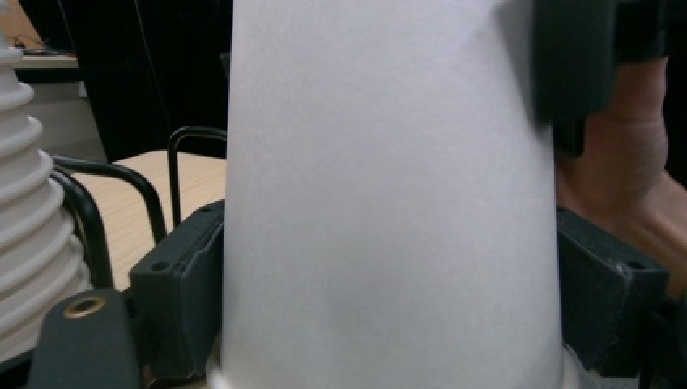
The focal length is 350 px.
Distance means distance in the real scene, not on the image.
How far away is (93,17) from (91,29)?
1.62 inches

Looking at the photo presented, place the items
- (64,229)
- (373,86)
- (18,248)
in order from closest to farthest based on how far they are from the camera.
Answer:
(373,86), (18,248), (64,229)

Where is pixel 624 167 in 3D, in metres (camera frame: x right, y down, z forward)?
(0.118, -0.011, 0.146)

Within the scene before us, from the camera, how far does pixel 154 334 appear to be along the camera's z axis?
65 millimetres

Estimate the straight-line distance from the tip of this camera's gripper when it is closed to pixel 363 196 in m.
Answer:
0.06

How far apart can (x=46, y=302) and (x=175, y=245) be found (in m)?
0.08

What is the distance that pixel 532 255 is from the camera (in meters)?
0.06

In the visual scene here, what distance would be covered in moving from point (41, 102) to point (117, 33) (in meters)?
0.45

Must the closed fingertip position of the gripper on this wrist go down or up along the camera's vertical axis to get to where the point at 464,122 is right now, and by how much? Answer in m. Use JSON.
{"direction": "up", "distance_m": 0.018}

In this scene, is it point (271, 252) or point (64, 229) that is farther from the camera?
point (64, 229)

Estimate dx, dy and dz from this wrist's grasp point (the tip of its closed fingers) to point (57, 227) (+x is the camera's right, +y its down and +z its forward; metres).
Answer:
(-0.111, 0.005, 0.010)

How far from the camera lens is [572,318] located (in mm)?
70

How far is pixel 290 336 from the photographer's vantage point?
0.203 ft

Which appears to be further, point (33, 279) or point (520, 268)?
point (33, 279)

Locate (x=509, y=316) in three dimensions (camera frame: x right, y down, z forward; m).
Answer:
(0.029, 0.021, 0.060)

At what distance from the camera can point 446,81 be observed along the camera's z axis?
54 mm

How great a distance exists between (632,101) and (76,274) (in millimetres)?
216

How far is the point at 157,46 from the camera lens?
4.274 ft

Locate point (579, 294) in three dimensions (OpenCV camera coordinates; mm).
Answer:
(46, 19, 67)

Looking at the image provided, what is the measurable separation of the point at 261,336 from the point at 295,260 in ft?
0.06

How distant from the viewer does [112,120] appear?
1.29 meters

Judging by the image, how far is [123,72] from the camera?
1.25m

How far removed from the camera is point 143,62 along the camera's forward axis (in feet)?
4.20

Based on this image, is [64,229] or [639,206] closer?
[64,229]

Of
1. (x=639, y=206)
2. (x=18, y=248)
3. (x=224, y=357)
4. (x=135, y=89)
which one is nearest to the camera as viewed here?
(x=224, y=357)

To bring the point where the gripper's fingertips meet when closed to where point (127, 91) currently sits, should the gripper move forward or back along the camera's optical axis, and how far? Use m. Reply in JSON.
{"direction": "forward", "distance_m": 1.169}

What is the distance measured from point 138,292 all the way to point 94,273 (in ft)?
0.31
